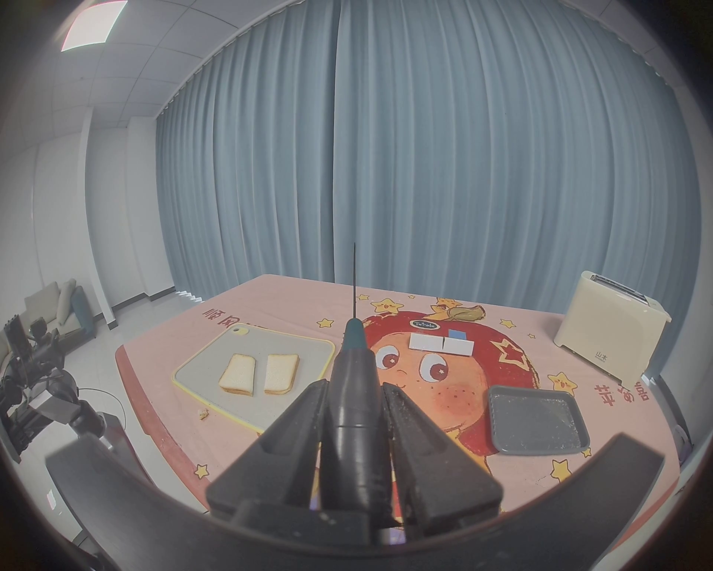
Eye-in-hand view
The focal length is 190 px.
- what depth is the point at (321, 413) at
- Approximately 67 millimeters
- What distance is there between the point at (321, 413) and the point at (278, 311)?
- Approximately 442 millimeters
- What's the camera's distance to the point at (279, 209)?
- Approximately 1222 millimeters
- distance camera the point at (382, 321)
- Approximately 430 millimeters
